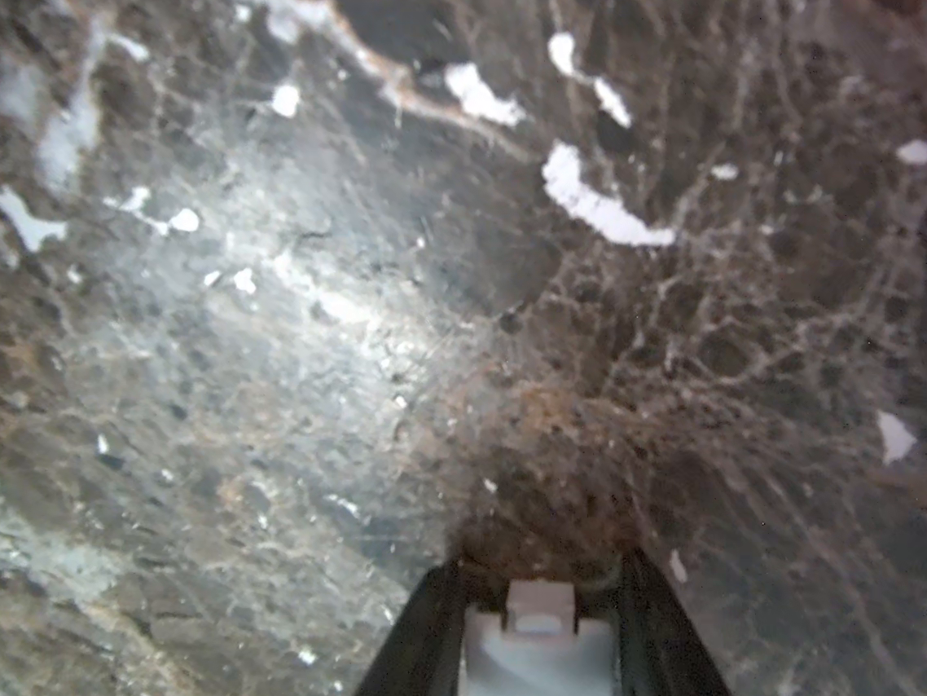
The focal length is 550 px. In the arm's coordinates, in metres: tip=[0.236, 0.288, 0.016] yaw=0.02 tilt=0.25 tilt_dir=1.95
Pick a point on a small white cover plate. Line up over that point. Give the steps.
Small white cover plate: at (536, 675)
Spot straight below the gripper: (531, 597)
Gap right in the image ≈ 0.001 m
Gap up in the image ≈ -0.012 m
Image right, in the arm's axes = (cos(yaw), sin(yaw)) = (cos(0.02), sin(0.02)) = (1.000, 0.020)
Image up, in the arm's axes = (-sin(yaw), cos(yaw)) = (-0.020, 1.000)
Move = gap right × image right + gap up × image up = 0.001 × (1.000, 0.020) + (-0.012) × (-0.020, 1.000) = (0.001, -0.012) m
New position = tip + move = (0.236, 0.288) + (0.001, -0.012) = (0.237, 0.276) m
Length of the move = √(0.001² + (-0.012)²) = 0.012 m
Lined up to begin with (within 0.02 m)? 0.012 < 0.02, so yes
